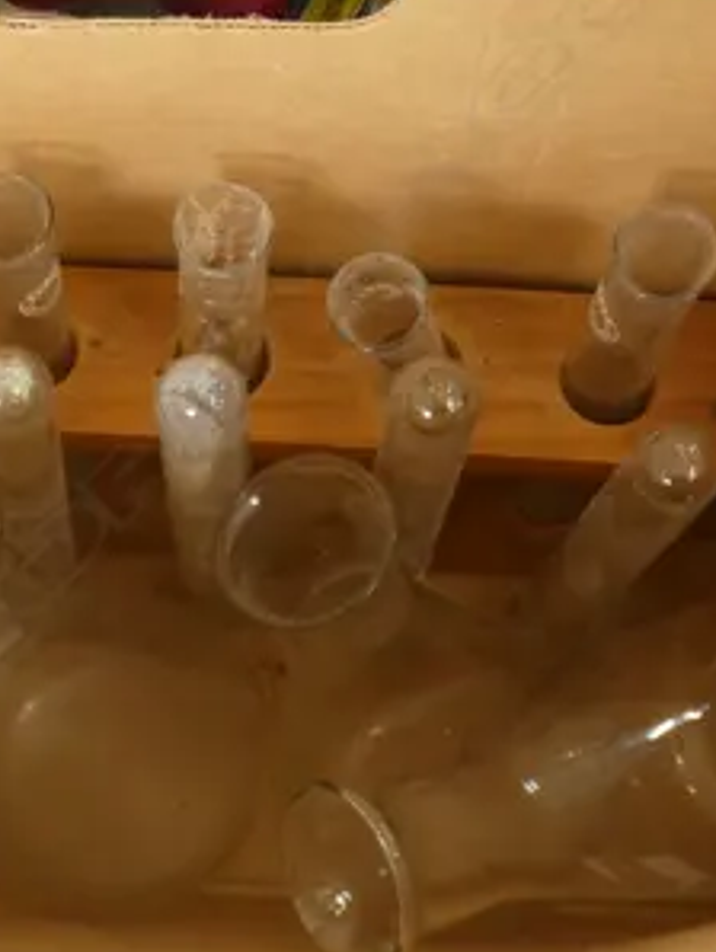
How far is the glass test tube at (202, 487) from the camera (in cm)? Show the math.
Edges: (198, 353), (205, 591)
Physical size ≈ 4.9 cm
Size in the image = √((205 - 198)² + (591 - 353)²) = 238 px
Focal length ≈ 2710 px
Depth = focal length · physical size / size in the image = 2710 · 4.9 / 238 = 55.8 cm
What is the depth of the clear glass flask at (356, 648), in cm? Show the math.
Edges: (362, 466), (362, 791)
Physical size ≈ 6.9 cm
Size in the image = 791 - 466 = 325 px
Depth = focal length · physical size / size in the image = 2710 · 6.9 / 325 = 57.5 cm
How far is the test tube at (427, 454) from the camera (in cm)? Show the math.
Edges: (448, 357), (411, 576)
Physical size ≈ 4.6 cm
Size in the image = √((448 - 411)² + (576 - 357)²) = 222 px
Depth = focal length · physical size / size in the image = 2710 · 4.6 / 222 = 56.2 cm
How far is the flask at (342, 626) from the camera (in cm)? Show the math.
Edges: (309, 454), (397, 778)
Physical size ≈ 7.1 cm
Size in the image = √((397 - 309)² + (778 - 454)²) = 336 px
Depth = focal length · physical size / size in the image = 2710 · 7.1 / 336 = 57.3 cm
